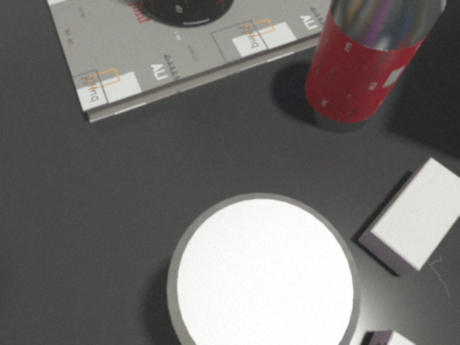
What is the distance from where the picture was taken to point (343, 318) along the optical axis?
4.61 inches

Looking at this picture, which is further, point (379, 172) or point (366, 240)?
point (379, 172)

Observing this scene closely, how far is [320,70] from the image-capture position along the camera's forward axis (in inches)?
9.71

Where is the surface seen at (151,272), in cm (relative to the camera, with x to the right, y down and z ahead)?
(-5.2, 6.6, 24.1)

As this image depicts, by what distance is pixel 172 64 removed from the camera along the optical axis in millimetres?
291

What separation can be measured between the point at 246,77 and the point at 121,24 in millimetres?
114

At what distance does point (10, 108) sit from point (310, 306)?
28.2 cm

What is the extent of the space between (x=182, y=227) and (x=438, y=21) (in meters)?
0.297

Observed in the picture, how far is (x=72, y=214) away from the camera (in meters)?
0.257

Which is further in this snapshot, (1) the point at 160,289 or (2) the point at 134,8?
(2) the point at 134,8

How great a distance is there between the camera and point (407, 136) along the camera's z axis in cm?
28.6

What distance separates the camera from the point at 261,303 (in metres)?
0.119

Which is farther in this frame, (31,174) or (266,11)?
(266,11)

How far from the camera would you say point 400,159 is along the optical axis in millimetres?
277

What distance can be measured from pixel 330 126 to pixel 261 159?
0.060 m

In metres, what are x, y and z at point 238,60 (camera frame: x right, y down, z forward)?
(0.007, -0.090, 0.295)

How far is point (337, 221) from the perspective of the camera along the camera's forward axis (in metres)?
0.257

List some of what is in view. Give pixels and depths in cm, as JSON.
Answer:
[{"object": "can", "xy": [263, 277], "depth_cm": 12.2}]
